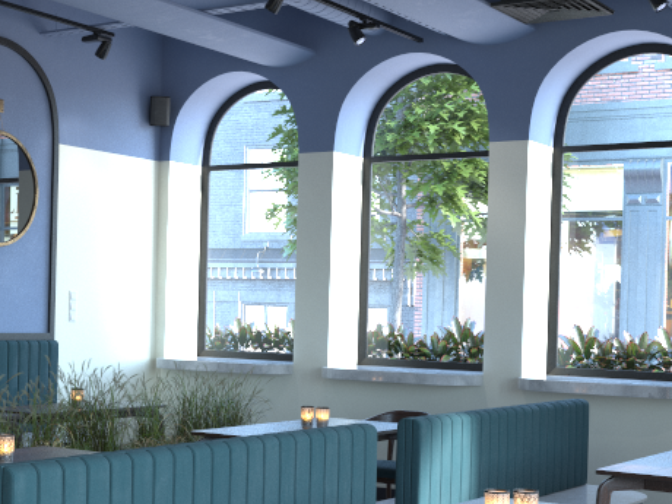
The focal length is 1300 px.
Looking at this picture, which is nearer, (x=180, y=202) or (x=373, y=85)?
(x=373, y=85)

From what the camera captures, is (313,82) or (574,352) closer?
(574,352)

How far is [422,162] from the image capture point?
10.4 meters

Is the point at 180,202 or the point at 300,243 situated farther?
the point at 180,202

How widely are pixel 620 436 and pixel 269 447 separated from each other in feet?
15.6

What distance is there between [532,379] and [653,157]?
1.84m

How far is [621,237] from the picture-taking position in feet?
31.4

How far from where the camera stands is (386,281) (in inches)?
414

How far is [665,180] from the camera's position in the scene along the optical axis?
9.45 m

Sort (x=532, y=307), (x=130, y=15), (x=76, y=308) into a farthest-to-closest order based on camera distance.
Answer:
(x=76, y=308)
(x=532, y=307)
(x=130, y=15)

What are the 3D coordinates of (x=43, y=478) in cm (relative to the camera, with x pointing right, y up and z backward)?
(-86, -66, -372)

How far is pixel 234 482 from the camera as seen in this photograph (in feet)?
15.0

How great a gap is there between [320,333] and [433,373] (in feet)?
3.71

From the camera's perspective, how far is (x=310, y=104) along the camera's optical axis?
10363 mm

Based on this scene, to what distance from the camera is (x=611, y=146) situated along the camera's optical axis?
31.6 feet

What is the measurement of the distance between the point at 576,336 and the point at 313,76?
2866 millimetres

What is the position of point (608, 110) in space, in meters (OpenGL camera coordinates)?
(1.95, 1.01, -9.68)

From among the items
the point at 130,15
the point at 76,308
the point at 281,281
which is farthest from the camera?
the point at 281,281

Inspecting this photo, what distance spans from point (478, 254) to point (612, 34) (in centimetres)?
192

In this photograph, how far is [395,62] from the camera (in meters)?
10.1

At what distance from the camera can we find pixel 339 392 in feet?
33.1

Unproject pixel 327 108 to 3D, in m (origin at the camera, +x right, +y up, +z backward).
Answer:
(-0.07, 1.12, -10.28)

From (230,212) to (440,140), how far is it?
2.05 metres
